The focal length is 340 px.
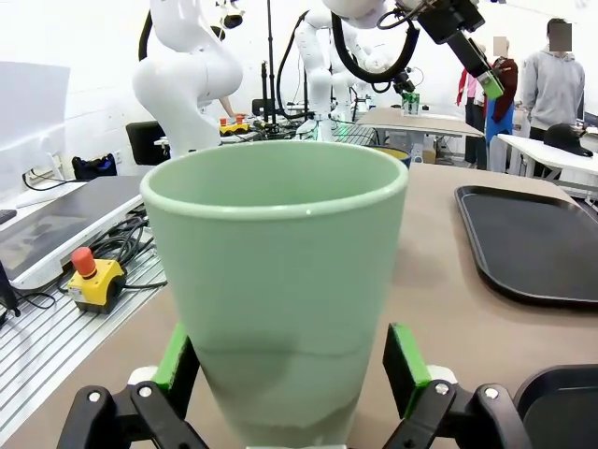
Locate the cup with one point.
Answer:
[276, 280]

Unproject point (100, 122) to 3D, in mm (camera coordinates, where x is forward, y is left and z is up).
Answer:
(2462, 1734, 958)

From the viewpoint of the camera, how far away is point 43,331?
1.410 ft

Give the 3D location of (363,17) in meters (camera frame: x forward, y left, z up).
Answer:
(0.462, -0.102, 0.348)

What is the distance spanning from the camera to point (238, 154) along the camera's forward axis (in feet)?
0.407

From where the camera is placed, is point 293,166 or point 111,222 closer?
point 293,166

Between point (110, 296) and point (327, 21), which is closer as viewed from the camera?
point (110, 296)

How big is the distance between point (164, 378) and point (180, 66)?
605 mm

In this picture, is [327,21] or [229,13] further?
[229,13]

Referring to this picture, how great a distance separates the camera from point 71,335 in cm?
43.0

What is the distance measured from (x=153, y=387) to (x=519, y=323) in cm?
29.7

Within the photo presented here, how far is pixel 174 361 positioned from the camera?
10.0cm

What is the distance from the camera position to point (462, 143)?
391.8 cm

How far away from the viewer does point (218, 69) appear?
61.7 cm

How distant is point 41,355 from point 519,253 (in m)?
0.688

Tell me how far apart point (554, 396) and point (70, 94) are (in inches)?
119.87

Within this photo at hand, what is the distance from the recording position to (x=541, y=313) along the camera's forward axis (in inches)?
10.20

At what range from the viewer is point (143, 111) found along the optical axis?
2950 millimetres
